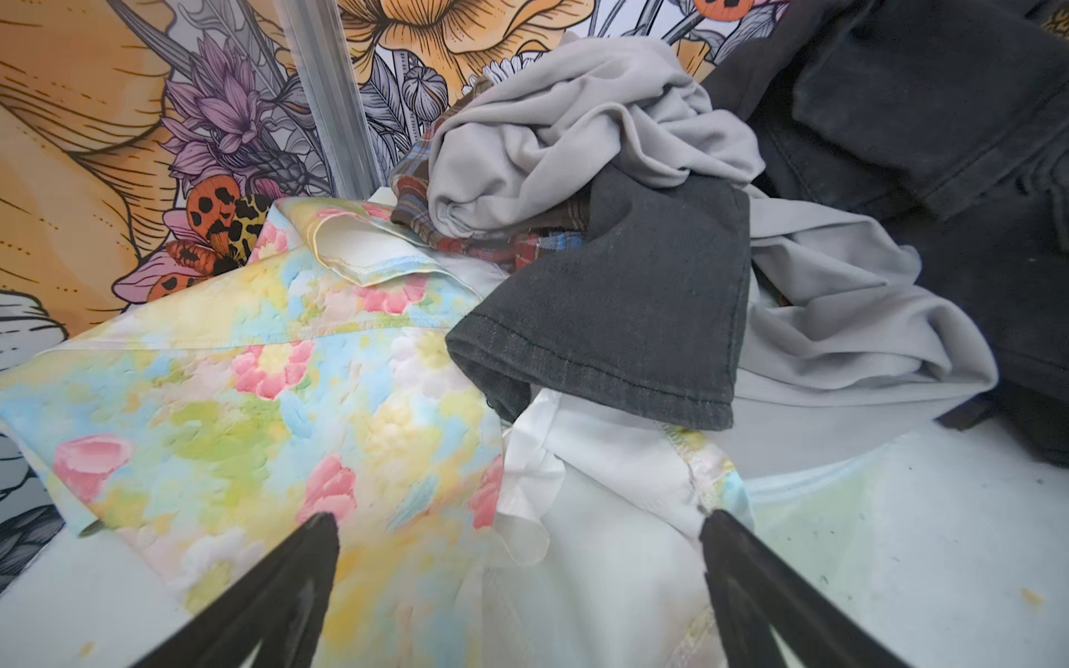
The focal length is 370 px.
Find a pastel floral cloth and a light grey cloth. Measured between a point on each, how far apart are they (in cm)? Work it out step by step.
Pastel floral cloth: pixel (272, 397), depth ≈ 20.6 cm
Light grey cloth: pixel (607, 101), depth ≈ 19.2 cm
Offset across the image ≈ 23.2 cm
Depth offset = 20.6 − 19.2 = 1.4 cm
Total distance = √(offset across the image² + depth offset²) = √(23.2² + 1.4²) = 23.2 cm
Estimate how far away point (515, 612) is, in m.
0.160
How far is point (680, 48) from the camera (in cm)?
34.0
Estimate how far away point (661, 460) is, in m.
0.175
